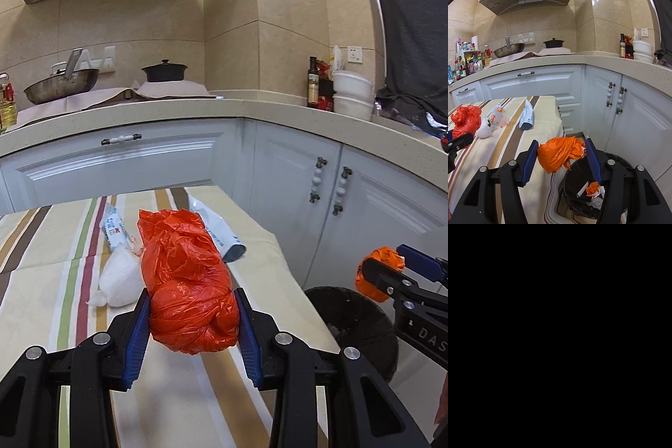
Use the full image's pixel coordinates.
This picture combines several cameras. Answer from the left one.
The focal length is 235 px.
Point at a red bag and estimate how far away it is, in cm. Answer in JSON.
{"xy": [190, 288], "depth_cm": 10.4}
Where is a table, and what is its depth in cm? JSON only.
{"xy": [4, 295], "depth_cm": 21.3}
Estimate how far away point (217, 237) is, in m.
0.279
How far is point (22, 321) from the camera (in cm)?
18.7
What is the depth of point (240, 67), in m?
0.778
